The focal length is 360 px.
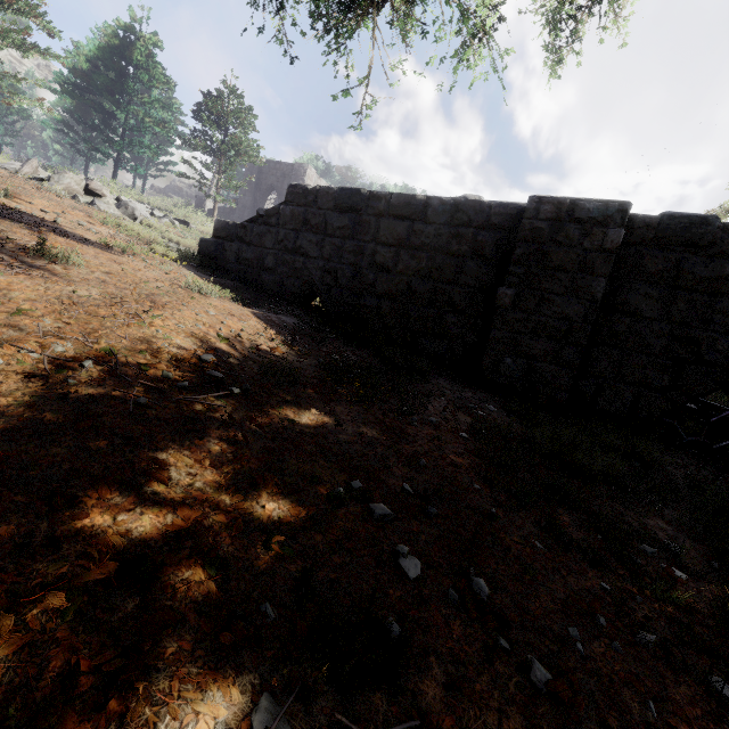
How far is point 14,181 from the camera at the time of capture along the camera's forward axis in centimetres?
749

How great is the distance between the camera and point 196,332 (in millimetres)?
3471

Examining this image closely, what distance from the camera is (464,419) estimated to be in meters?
4.00

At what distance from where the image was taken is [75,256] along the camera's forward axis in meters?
4.20

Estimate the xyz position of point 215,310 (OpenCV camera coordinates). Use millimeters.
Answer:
(-1854, -675, 4547)

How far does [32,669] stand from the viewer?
903 mm

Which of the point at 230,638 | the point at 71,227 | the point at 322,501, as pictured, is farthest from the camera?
the point at 71,227

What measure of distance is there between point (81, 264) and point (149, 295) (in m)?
0.85

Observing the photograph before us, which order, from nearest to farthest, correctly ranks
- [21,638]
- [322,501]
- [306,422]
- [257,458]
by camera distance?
[21,638]
[322,501]
[257,458]
[306,422]

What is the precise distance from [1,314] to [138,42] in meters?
31.4

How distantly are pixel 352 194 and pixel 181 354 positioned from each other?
5298 millimetres

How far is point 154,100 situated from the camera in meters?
24.4

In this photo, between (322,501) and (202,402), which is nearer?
(322,501)

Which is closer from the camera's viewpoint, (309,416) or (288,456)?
(288,456)

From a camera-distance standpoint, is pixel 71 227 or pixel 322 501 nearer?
pixel 322 501

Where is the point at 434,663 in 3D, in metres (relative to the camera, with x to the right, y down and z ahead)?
(0.26, 1.11, 1.36)

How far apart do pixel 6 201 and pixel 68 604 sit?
7.44 metres

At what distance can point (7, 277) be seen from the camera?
296 centimetres

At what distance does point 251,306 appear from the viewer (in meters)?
6.22

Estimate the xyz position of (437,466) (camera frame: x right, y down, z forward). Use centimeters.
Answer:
(56, 77, 275)

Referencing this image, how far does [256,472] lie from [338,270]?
18.7 ft

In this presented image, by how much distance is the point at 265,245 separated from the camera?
7.82m

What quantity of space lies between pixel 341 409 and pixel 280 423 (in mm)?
806
